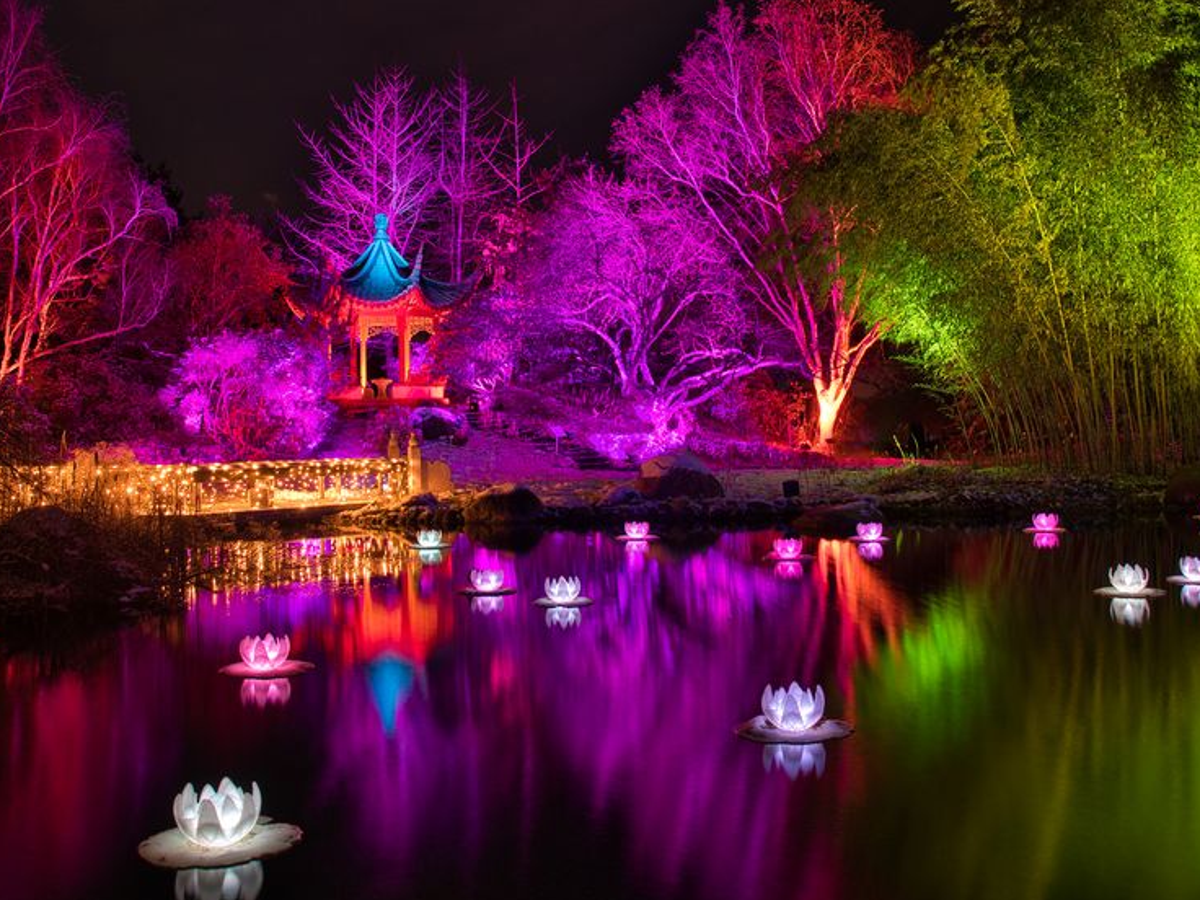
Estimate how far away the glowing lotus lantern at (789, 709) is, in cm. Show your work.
Opposite edges: (738, 728), (852, 728)
True span ≈ 36.8 cm
Apparent span = 852 - 738 = 114 px
Focal length ≈ 1290 px
Depth = focal length * true span / apparent span = 1290 * 36.8 / 114 = 416.4 cm
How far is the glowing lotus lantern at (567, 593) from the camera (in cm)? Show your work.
Opposite edges: (538, 601), (592, 602)
True span ≈ 29.6 cm
Apparent span = sqrt((592 - 538)^2 + (602 - 601)^2) = 54 px
Depth = focal length * true span / apparent span = 1290 * 29.6 / 54 = 707.1 cm
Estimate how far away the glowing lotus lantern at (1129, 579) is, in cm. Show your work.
Opposite edges: (1094, 593), (1163, 593)
True span ≈ 37.9 cm
Apparent span = 1163 - 1094 = 69 px
Depth = focal length * true span / apparent span = 1290 * 37.9 / 69 = 708.6 cm
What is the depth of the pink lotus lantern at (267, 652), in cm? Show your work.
Opposite edges: (225, 666), (313, 666)
True span ≈ 37.1 cm
Apparent span = 313 - 225 = 88 px
Depth = focal length * true span / apparent span = 1290 * 37.1 / 88 = 543.9 cm
